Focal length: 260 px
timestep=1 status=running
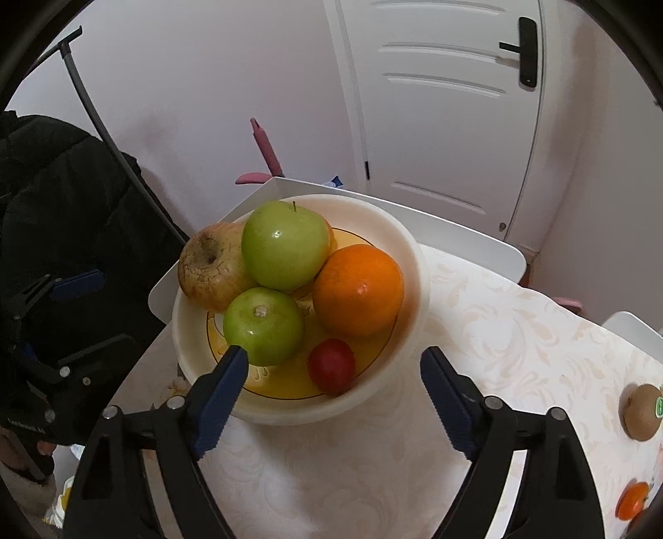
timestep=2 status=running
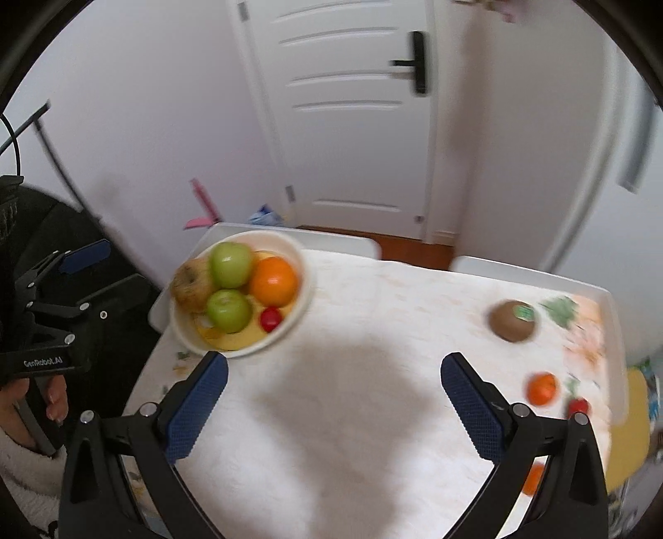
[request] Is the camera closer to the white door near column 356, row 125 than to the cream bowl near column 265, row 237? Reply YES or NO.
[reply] NO
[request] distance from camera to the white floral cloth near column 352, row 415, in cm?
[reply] About 22.4 centimetres
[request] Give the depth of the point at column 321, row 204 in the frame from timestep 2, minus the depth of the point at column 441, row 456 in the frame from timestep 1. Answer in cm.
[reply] 126.9 centimetres
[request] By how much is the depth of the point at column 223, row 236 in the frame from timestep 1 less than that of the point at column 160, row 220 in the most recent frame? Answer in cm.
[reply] 52.7 centimetres
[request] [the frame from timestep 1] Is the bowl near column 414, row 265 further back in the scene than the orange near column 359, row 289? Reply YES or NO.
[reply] YES
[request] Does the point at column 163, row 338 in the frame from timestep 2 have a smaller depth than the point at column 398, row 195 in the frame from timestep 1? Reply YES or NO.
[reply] YES
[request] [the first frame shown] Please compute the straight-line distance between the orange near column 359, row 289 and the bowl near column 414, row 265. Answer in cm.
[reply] About 5.3 centimetres
